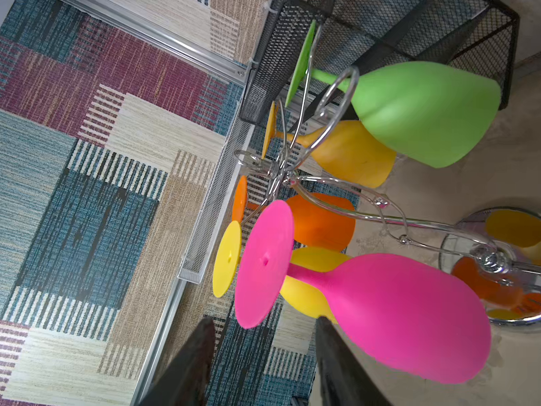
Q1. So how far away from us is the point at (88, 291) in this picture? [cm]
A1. The camera is 51.4 centimeters from the point at (88, 291).

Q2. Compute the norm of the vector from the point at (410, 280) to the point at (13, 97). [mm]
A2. About 785 millimeters.

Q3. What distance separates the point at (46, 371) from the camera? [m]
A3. I'd estimate 0.487 meters.

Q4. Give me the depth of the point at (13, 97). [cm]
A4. 48.2 centimeters or so.

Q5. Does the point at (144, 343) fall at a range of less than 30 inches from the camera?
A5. Yep

